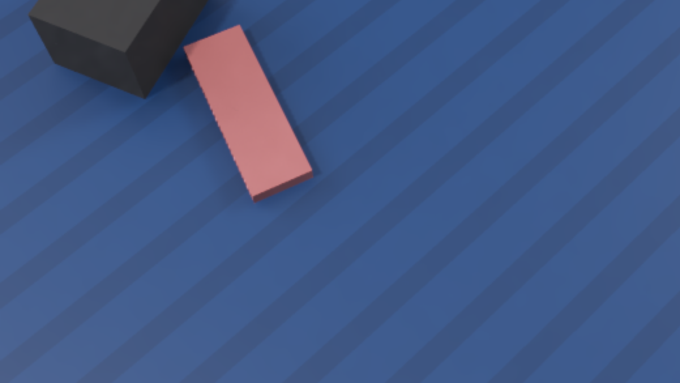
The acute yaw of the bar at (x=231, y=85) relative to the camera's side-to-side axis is 65 deg.
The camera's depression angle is 65 deg.
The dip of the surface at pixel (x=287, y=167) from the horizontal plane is 0 deg.
